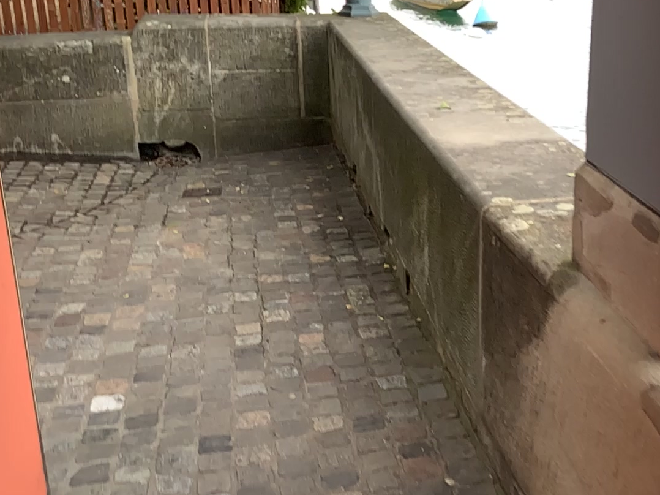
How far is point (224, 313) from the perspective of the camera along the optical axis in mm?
3606

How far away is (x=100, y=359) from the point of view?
327cm

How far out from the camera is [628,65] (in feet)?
5.16

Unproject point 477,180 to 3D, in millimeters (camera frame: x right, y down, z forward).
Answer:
(388, -177, 2568)

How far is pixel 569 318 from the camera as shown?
1851mm

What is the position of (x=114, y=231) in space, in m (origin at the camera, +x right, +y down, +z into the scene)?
(-1.01, -0.08, 4.70)

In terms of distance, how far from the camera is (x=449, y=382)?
2.92 meters

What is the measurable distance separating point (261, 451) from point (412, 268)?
108 cm

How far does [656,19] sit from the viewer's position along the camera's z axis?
1.48 m

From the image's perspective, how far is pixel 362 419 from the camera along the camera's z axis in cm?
280

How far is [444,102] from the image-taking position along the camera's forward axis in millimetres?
3536

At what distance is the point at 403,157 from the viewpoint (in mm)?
3535

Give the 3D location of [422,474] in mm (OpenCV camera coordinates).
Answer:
(235, 578, 2500)
